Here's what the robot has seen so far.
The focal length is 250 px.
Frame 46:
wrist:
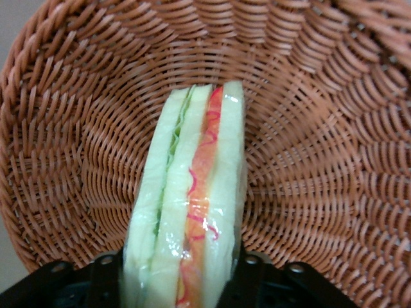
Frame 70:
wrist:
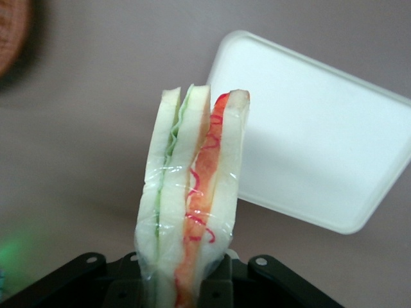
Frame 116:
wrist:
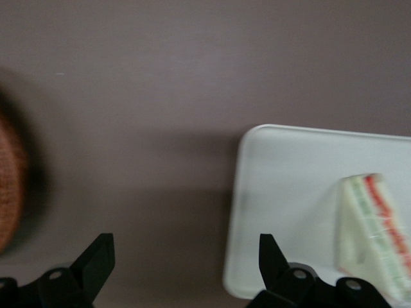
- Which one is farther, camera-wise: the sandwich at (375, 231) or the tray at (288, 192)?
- The tray
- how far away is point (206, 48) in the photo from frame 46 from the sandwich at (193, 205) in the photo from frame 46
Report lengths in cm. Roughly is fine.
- About 10 cm
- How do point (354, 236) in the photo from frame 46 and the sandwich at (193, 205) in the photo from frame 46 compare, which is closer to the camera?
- The sandwich at (193, 205) in the photo from frame 46
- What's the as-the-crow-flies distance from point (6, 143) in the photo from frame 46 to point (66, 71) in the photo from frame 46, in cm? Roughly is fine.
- About 6 cm
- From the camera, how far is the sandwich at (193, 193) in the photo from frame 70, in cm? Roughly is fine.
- About 10 cm
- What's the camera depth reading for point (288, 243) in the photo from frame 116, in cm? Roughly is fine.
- About 36 cm
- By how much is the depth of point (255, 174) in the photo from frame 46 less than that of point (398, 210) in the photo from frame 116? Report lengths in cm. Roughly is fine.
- 17 cm
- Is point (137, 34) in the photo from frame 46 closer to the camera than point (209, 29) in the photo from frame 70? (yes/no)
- Yes
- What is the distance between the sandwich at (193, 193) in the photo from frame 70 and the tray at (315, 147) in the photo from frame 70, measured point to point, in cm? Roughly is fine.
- About 39 cm
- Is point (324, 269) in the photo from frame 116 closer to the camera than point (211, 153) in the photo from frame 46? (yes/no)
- No
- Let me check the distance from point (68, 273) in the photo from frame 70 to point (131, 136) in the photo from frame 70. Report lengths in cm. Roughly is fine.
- About 37 cm
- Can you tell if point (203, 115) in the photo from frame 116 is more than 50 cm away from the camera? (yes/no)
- No
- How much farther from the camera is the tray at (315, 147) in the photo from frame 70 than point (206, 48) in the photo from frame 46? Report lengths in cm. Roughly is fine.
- 28 cm
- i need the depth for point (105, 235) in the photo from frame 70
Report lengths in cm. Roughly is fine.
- About 52 cm
